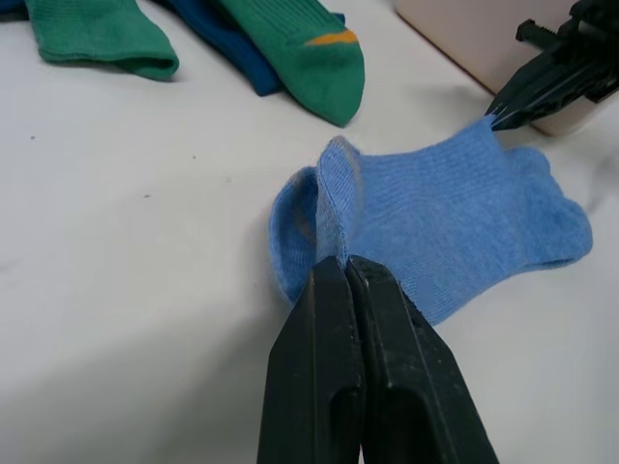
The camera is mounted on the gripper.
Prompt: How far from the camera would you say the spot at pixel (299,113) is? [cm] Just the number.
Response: 20.9

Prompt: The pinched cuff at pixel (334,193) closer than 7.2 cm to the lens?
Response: no

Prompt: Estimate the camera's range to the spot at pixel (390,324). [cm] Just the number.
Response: 6.7

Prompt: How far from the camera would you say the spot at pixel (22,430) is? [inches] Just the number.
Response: 3.4

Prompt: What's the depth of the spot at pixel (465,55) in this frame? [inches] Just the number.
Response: 13.8

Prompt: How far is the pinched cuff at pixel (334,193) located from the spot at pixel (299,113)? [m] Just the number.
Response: 0.111

